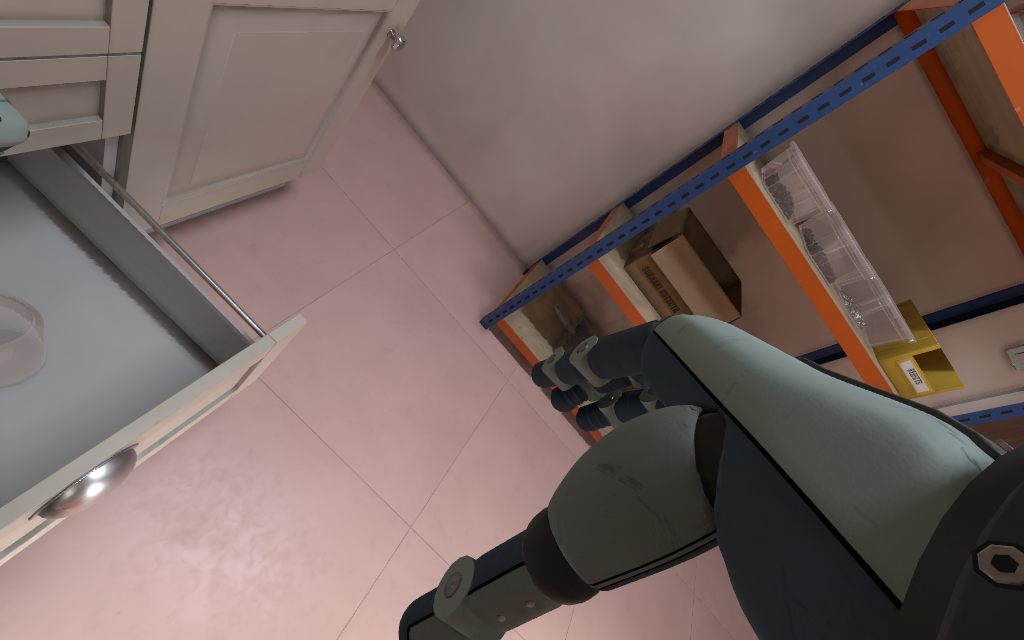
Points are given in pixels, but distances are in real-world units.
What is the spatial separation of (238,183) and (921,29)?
1.34m

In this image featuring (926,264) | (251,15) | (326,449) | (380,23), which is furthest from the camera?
(926,264)

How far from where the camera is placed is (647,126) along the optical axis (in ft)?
4.63

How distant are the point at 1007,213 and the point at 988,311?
0.29 meters

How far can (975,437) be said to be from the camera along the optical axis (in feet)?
0.18

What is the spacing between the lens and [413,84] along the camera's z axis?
5.463ft

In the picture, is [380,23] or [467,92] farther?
[467,92]

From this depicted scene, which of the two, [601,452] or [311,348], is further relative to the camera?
[311,348]

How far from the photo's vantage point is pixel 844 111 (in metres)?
1.19

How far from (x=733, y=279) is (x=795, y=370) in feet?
5.01

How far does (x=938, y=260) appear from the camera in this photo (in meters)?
1.28

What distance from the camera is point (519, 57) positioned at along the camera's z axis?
1.46 meters

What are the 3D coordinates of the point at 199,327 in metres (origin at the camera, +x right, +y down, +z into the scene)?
(-0.538, 0.013, 0.736)

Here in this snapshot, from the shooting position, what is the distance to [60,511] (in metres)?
0.44

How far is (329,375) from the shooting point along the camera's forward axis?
3.631 feet

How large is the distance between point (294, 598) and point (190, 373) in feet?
1.64

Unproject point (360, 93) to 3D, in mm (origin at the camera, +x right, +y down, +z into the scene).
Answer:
(-343, -513, 969)

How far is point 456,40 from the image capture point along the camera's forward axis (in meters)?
1.51

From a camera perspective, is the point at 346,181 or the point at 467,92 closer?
the point at 346,181

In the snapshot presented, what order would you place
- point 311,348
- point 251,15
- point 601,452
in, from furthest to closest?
point 311,348 > point 251,15 > point 601,452

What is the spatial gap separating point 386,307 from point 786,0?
1381 millimetres

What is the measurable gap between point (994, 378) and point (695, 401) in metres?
2.01

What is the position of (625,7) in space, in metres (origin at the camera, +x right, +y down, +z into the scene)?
(0.337, -0.929, 1.271)
